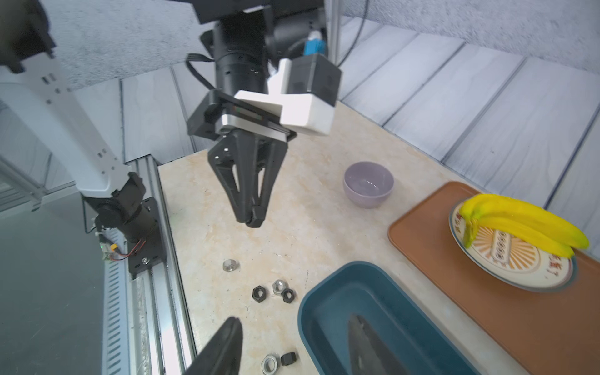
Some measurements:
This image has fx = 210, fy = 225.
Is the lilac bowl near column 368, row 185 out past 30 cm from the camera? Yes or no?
Yes.
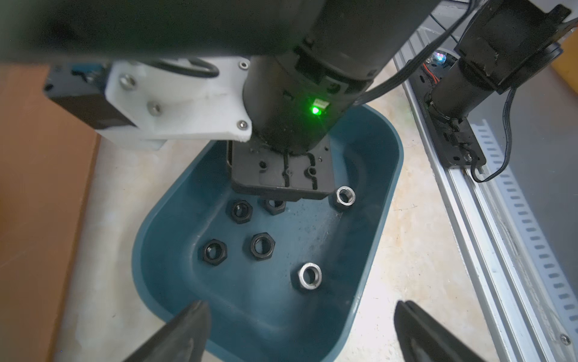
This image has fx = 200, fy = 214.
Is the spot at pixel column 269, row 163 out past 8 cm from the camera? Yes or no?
Yes.
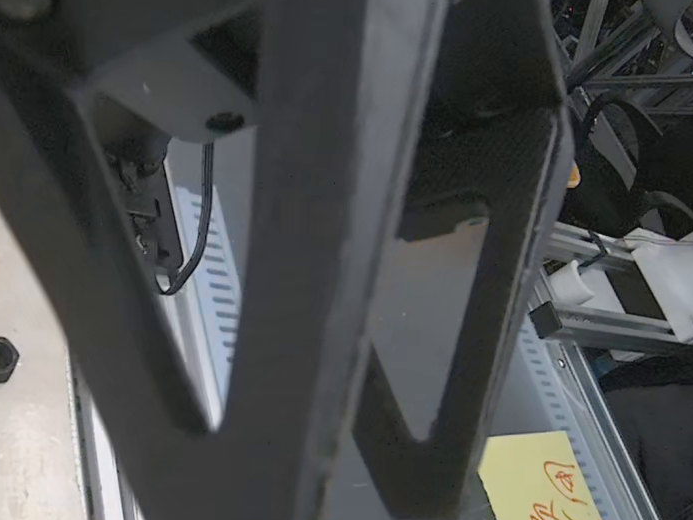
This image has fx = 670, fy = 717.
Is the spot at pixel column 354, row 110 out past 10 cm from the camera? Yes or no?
No.
